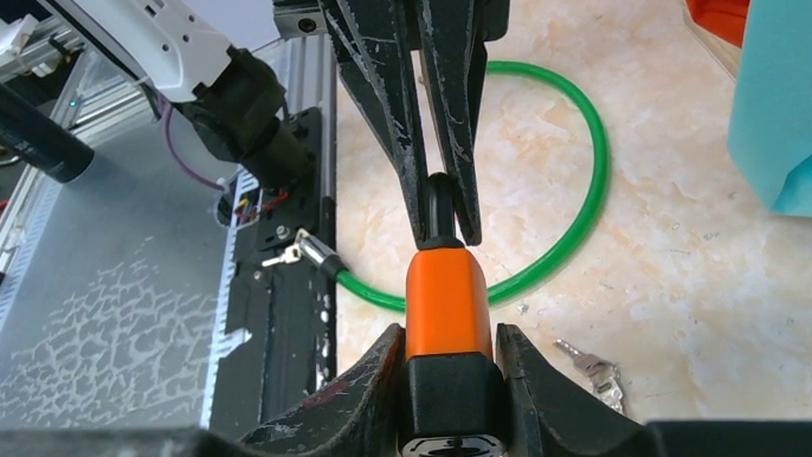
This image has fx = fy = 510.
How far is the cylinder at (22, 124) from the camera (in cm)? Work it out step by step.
Real size ~ 6.6 cm
Opposite edges: (6, 148), (34, 108)
Size in pixels = sqrt((34 - 6)**2 + (148 - 108)**2) = 49 px
Distance from the camera = focal length * real size / size in pixels = 510 * 6.6 / 49 = 68.7 cm
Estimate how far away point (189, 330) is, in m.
0.506
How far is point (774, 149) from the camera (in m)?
0.280
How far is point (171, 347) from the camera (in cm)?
50.3
